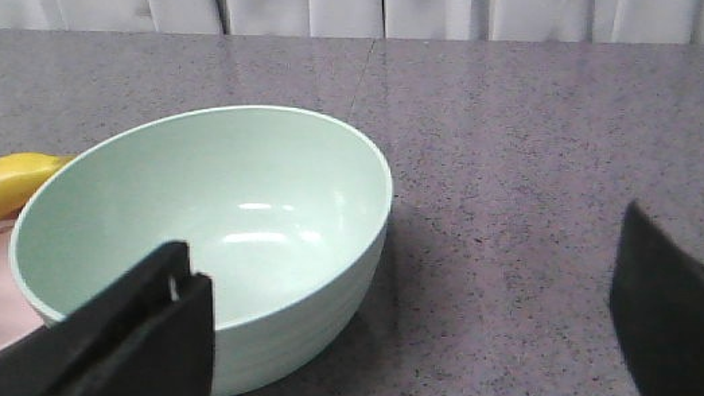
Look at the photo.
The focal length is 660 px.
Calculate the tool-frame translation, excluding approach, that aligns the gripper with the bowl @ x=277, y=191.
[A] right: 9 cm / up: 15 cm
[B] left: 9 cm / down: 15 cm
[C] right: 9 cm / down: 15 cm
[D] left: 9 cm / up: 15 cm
B

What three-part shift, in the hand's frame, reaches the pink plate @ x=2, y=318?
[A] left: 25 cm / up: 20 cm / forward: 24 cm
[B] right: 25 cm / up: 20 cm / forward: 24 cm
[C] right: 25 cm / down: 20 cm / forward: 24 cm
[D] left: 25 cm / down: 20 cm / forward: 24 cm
D

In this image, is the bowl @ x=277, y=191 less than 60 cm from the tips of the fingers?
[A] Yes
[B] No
A

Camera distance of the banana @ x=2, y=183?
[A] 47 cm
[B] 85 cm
A

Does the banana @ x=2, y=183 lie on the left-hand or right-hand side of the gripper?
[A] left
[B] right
A

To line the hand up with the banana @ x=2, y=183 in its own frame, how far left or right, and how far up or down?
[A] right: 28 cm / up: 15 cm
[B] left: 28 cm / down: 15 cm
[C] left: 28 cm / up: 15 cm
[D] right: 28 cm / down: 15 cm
B

